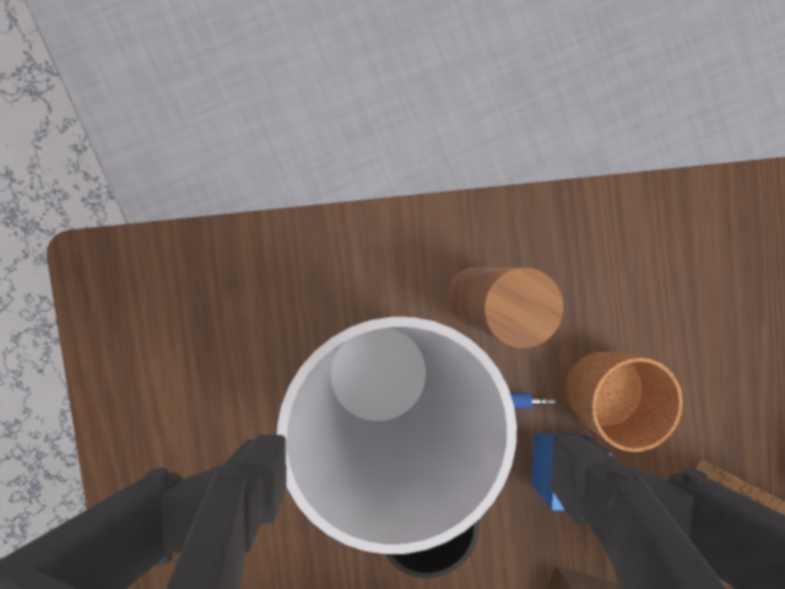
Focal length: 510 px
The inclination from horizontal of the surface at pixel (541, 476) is 90°.
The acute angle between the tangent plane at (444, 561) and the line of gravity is 1°.
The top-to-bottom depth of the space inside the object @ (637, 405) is 2.8cm.
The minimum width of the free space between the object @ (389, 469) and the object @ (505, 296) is 1.4cm.
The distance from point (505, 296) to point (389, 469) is 8.9cm.
